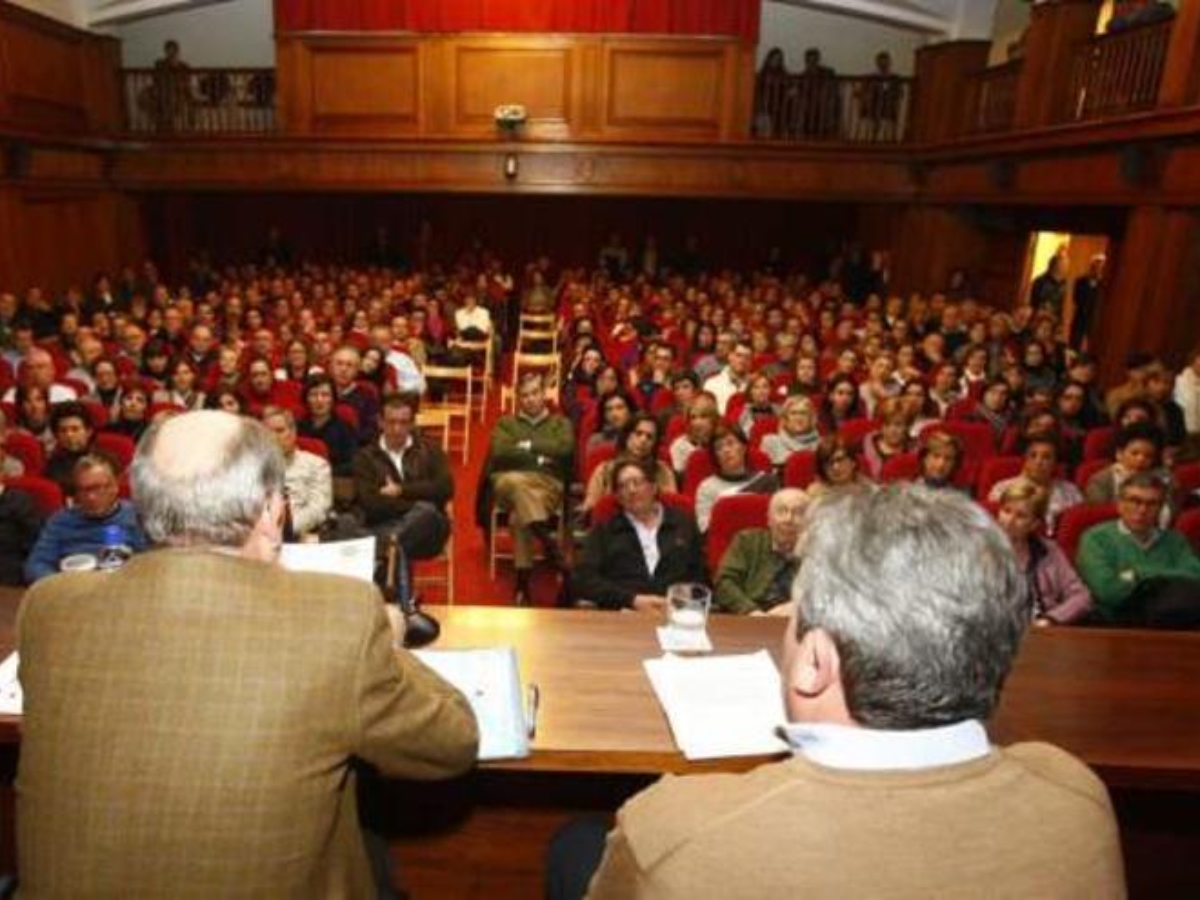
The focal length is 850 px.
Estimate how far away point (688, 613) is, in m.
2.088
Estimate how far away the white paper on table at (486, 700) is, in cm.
182.7
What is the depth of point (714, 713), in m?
1.820
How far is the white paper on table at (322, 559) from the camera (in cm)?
223.4
